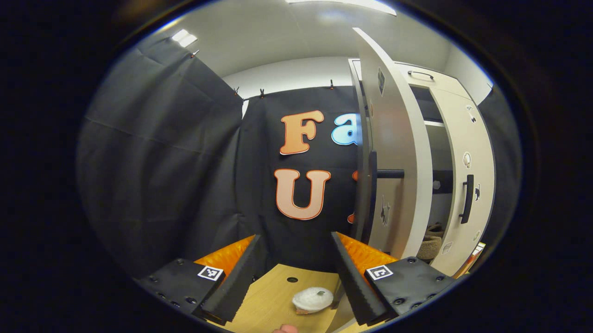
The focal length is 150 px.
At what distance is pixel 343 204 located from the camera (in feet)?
2.461

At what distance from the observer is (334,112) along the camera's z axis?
2.712 feet

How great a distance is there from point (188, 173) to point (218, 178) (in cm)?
20.3

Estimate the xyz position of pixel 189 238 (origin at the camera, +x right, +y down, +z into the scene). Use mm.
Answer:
(-525, 394, 520)

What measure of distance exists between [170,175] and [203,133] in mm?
315

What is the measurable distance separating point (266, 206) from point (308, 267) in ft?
1.782

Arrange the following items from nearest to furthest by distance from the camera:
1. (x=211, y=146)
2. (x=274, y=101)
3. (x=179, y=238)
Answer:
(x=179, y=238) → (x=211, y=146) → (x=274, y=101)

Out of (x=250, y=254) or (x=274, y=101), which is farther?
(x=274, y=101)

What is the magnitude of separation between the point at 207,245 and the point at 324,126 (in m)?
1.030

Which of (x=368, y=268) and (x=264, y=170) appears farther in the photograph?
(x=264, y=170)

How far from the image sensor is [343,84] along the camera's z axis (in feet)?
3.016

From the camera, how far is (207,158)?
70.1cm

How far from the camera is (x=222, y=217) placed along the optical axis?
745 mm

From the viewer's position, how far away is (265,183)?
0.896 metres

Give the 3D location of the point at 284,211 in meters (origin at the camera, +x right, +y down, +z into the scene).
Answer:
(-0.059, 0.278, 0.834)

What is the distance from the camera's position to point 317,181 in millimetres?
797

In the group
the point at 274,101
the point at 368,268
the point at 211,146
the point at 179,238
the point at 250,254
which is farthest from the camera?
the point at 274,101

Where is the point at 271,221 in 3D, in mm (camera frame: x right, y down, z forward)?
(-143, 366, 858)

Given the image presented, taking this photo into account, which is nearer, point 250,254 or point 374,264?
point 374,264

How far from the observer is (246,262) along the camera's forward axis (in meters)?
0.090

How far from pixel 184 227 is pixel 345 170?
2.940 ft

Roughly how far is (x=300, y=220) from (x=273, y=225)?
180 mm

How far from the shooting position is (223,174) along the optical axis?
79.4cm
